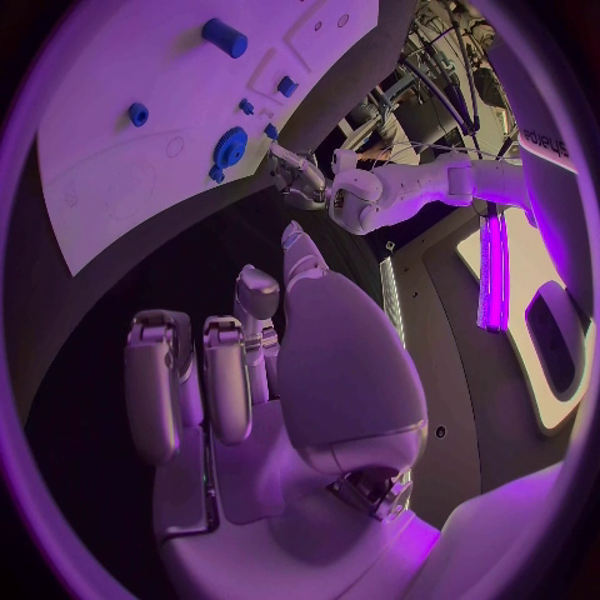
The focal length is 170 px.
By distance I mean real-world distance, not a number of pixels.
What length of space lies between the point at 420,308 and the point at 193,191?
2105 mm

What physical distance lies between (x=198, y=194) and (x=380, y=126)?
1.733 meters

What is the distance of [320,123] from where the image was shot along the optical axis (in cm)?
41.9

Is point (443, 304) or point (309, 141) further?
point (443, 304)

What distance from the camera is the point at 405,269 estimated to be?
2.081 metres

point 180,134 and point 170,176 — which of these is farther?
point 170,176

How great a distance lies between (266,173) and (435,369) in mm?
1712

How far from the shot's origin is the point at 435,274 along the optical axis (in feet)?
5.427

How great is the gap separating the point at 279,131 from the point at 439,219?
303.3 cm

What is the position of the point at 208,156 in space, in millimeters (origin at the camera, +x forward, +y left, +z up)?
(193, 127, 167)

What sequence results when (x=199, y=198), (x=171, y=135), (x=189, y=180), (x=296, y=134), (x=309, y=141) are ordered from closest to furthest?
1. (x=171, y=135)
2. (x=189, y=180)
3. (x=199, y=198)
4. (x=296, y=134)
5. (x=309, y=141)

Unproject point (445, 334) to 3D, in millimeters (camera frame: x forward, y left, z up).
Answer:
(1230, -1444, -269)

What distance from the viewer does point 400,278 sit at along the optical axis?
2.078m

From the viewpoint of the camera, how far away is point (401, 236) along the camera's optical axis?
232.7cm

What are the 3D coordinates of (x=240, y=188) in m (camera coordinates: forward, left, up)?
(0.388, 0.142, 0.231)

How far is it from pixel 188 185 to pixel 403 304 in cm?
219.8

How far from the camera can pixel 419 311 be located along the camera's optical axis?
1.589m

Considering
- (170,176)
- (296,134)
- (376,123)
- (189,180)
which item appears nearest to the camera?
(170,176)

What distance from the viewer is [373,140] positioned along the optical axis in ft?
4.876

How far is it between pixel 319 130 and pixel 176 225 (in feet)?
1.691

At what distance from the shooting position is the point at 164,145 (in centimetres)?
11.6

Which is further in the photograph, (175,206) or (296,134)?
(296,134)

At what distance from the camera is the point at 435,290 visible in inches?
61.10
